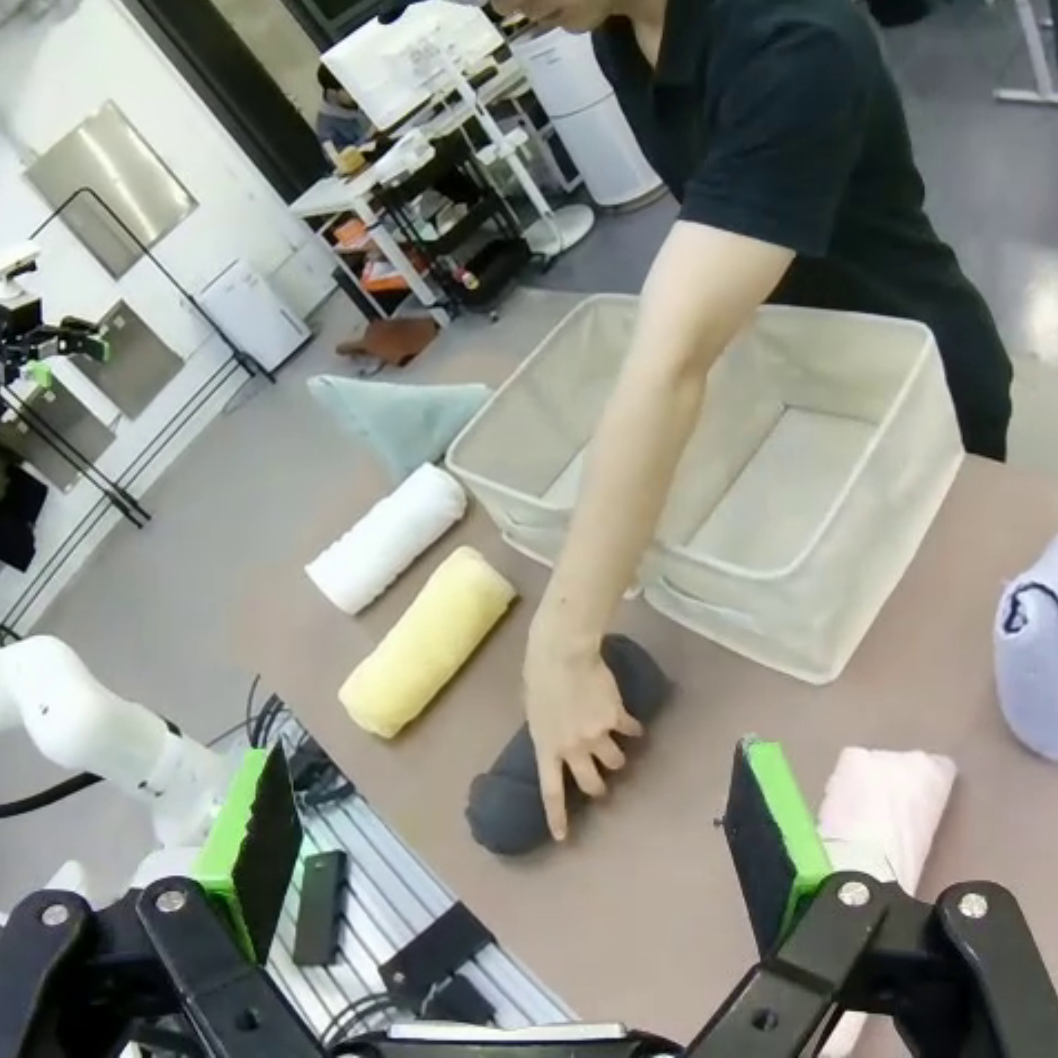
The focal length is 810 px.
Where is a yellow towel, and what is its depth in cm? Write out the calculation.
Position in the image: (465, 596)
Edges: (360, 726), (491, 566)
Size in pixels = √((491 - 360)² + (726 - 566)²) = 207 px
True size ≈ 21.3 cm
Depth = focal length · true size / size in pixels = 810 · 21.3 / 207 = 83.3 cm
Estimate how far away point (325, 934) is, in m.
0.882
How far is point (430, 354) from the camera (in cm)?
331.9
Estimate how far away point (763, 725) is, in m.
0.624
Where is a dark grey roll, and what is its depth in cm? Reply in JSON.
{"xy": [505, 814], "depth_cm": 62.9}
